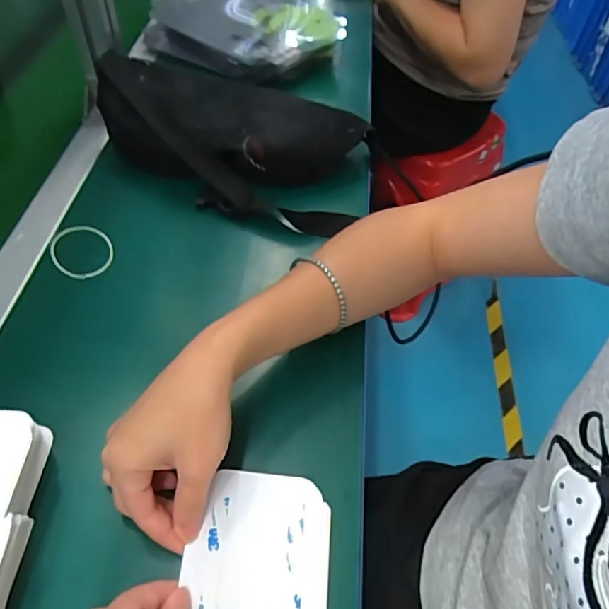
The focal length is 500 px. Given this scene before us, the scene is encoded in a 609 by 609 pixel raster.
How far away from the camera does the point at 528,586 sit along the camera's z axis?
0.321 metres

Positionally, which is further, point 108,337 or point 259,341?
point 108,337

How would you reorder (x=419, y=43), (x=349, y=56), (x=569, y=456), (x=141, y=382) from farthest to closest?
(x=419, y=43), (x=349, y=56), (x=141, y=382), (x=569, y=456)

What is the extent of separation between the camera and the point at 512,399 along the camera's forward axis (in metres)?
1.198

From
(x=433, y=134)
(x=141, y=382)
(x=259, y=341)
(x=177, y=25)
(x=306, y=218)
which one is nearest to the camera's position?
(x=259, y=341)

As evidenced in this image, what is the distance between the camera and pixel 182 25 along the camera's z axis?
0.612 meters

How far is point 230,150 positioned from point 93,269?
0.168 meters

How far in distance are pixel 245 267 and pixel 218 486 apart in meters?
0.203

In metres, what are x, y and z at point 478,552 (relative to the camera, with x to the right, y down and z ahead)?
(0.129, 0.184, 0.383)

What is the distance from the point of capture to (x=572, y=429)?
26.4cm

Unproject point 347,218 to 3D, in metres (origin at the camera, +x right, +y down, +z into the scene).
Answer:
(0.041, -0.083, 0.477)

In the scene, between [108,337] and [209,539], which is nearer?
[209,539]

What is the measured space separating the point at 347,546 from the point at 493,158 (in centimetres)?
94.9

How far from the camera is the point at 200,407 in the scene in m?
0.284

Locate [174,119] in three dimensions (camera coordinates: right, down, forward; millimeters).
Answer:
(-131, -186, 489)

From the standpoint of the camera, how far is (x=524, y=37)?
0.841m

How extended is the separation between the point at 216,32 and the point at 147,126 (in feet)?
0.723

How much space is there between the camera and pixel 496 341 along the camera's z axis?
124.3 cm

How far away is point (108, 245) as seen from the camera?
449 millimetres

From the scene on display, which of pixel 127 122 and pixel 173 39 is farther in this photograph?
pixel 173 39

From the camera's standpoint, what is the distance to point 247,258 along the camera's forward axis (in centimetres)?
46.7

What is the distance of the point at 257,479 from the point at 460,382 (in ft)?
2.967

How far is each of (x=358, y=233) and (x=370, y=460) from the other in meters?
0.904
